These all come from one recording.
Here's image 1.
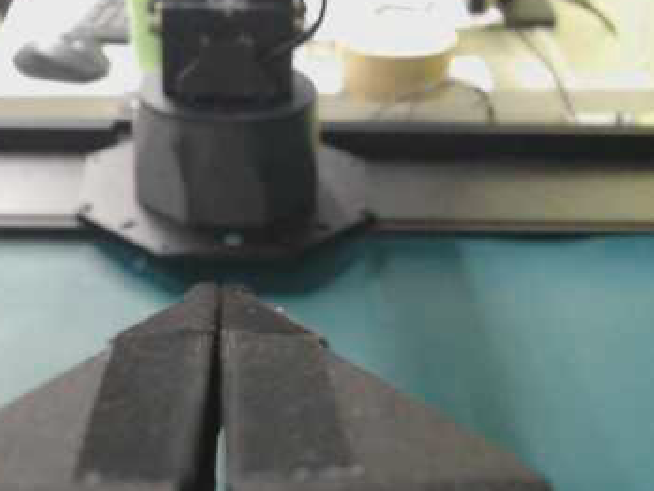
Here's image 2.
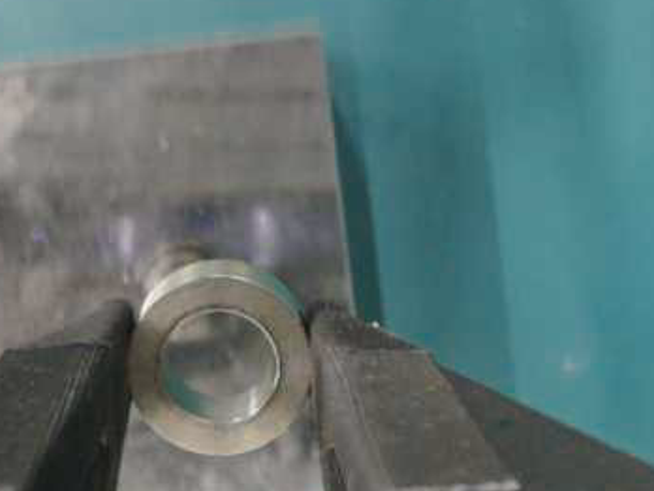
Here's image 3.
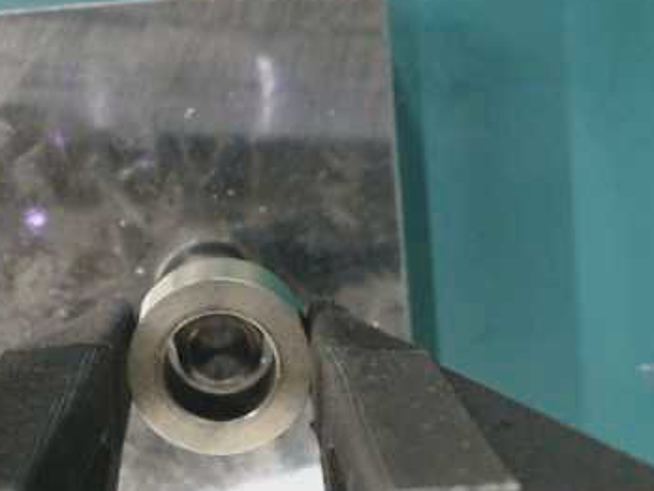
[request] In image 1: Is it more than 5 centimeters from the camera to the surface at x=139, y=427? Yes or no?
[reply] Yes
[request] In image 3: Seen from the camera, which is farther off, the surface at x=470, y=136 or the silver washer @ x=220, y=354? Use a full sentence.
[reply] Comparing the surface at x=470, y=136 with the silver washer @ x=220, y=354, the object at greater depth is the surface at x=470, y=136.
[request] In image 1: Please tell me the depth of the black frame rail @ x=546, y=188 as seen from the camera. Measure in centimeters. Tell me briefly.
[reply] The black frame rail @ x=546, y=188 sits 77.7 centimeters from the camera.
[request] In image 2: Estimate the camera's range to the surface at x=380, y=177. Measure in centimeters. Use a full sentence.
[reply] In camera coordinates, the surface at x=380, y=177 has a depth of 28.1 centimeters.
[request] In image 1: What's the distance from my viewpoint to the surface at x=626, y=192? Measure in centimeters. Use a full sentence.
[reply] The range from the camera to the surface at x=626, y=192 is 77.7 centimeters.
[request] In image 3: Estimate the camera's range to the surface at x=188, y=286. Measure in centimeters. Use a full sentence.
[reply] The surface at x=188, y=286 lies at roughly 14.8 centimeters from the camera.
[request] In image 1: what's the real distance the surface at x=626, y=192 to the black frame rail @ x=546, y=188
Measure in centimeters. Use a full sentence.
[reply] Measured point to point, the surface at x=626, y=192 and the black frame rail @ x=546, y=188 are 4.9 centimeters apart.
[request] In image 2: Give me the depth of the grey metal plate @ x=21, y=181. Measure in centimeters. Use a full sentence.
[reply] The distance from the camera to the grey metal plate @ x=21, y=181 is 24.8 centimeters.
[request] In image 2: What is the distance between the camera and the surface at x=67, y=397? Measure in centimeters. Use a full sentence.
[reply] Along the camera's viewing axis, the surface at x=67, y=397 is 11.3 centimeters out.
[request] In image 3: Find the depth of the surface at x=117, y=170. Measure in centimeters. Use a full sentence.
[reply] Relative to the camera, the surface at x=117, y=170 sits at a depth of 20.9 centimeters.
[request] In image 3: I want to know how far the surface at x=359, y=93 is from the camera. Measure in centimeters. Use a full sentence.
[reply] From where the picture was taken, the surface at x=359, y=93 is about 21.3 centimeters away.
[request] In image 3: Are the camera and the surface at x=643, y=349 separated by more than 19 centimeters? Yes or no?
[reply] Yes
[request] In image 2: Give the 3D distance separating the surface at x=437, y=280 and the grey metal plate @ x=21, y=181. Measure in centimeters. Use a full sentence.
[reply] As the crow flies, the surface at x=437, y=280 to the grey metal plate @ x=21, y=181 is 9.6 centimeters.
